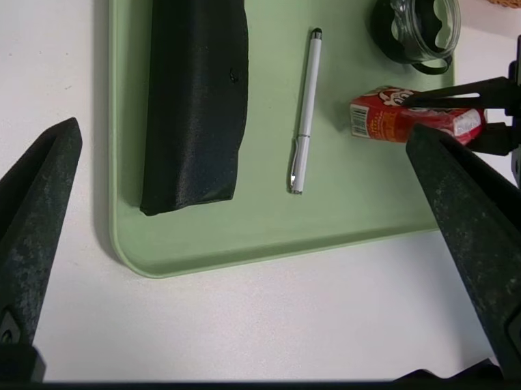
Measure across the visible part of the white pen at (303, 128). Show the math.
Actual size ≈ 13.8 cm
Opposite edges: (295, 194), (316, 28)
Size in the image = √((316 − 295)² + (194 − 28)²) = 167 px
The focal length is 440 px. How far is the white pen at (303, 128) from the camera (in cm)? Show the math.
Depth = focal length × actual size ÷ size in the image = 440 × 13.8 ÷ 167 = 36.4 cm
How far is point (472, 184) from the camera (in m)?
0.093
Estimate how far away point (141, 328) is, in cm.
28.0
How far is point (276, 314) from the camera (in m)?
0.340
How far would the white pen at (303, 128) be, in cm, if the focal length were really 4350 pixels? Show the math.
Depth = focal length × actual size ÷ size in the image = 4350 × 13.8 ÷ 167 = 359.5 cm
